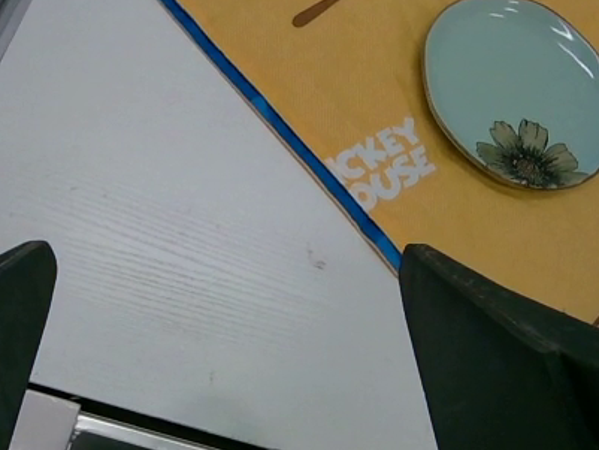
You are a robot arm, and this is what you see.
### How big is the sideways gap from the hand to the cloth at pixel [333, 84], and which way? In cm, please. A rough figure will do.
Looks like 8 cm right.

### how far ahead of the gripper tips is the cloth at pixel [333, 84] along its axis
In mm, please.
Roughly 306 mm ahead of the tips.

